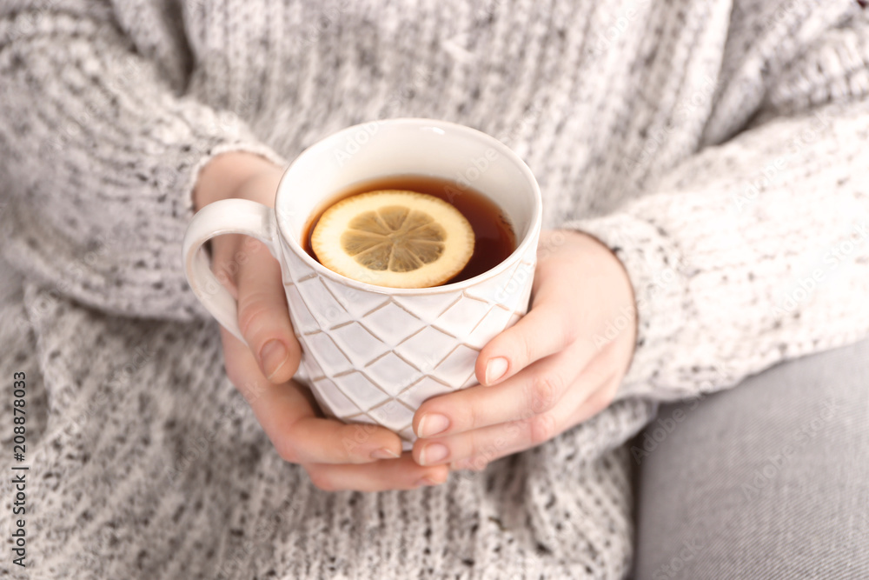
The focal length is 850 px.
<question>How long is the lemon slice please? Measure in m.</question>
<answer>0.058 m</answer>
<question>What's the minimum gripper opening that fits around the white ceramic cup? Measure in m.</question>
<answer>0.093 m</answer>
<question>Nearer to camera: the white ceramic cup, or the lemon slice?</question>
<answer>The white ceramic cup</answer>
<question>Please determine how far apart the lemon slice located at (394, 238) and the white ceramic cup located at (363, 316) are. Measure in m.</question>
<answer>0.053 m</answer>
